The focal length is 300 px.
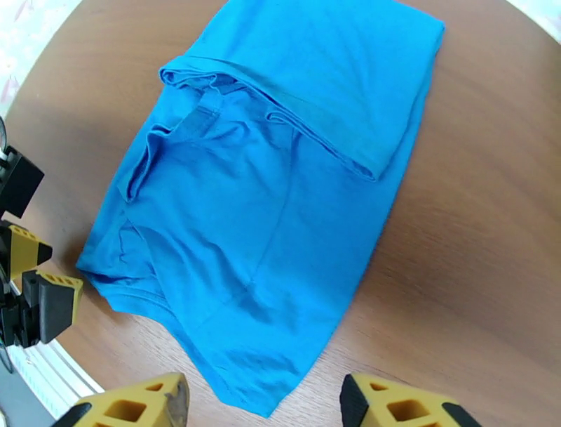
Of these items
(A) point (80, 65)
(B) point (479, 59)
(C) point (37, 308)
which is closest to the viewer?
(C) point (37, 308)

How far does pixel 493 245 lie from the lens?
0.19m

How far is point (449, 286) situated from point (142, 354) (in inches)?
10.41

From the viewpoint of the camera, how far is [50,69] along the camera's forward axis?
1.019ft

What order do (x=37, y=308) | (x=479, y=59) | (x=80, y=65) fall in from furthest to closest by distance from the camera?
(x=80, y=65) → (x=479, y=59) → (x=37, y=308)

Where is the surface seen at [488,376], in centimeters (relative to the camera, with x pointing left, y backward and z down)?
(-18.7, -17.6, 12.5)

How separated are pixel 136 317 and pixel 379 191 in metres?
0.23

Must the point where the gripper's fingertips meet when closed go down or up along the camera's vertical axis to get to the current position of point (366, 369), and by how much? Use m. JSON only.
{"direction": "down", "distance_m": 0.054}

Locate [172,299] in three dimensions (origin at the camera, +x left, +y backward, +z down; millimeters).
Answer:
(79, -217, 52)

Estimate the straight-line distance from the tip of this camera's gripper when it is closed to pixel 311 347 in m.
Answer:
0.12

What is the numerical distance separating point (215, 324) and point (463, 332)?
19.6 centimetres

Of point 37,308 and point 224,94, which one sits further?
point 224,94

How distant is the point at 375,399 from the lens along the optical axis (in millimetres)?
69

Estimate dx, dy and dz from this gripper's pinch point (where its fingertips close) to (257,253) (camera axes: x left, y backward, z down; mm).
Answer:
(14, -127, -33)

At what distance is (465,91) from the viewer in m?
0.20

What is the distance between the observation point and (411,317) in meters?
0.20

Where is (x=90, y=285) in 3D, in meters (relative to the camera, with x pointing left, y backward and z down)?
(0.182, -0.246, 0.052)

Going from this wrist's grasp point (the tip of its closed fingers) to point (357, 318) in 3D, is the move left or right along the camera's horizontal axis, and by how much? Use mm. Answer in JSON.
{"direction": "right", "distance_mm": 59}

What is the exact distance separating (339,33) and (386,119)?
101 millimetres

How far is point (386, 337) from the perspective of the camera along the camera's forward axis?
198mm

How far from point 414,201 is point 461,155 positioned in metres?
0.06

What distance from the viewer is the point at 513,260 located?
0.601ft

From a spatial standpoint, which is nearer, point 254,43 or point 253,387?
point 253,387

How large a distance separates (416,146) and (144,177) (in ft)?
0.75

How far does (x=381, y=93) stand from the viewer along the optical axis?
21.2 centimetres

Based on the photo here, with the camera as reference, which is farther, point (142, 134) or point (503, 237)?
point (142, 134)

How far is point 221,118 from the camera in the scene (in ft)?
0.77
